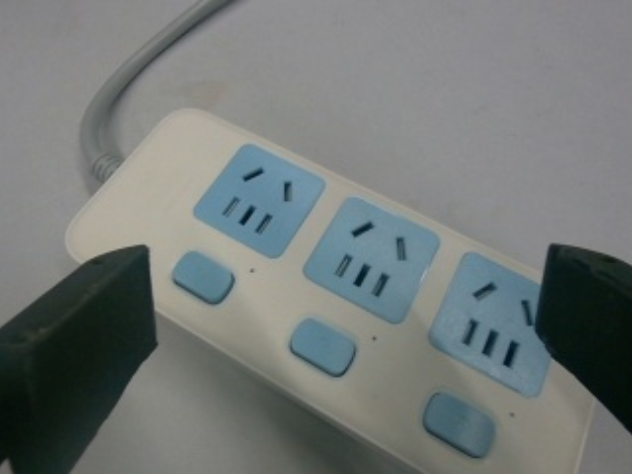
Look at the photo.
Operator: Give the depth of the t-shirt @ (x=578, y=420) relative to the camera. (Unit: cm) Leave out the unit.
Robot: no t-shirt in view
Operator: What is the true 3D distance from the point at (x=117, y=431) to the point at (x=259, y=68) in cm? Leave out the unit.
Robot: 16.5
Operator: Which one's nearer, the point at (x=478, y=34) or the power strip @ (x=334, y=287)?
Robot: power strip @ (x=334, y=287)
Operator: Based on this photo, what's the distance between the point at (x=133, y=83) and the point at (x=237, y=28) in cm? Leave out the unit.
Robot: 6.0
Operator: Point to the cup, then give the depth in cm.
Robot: no cup visible
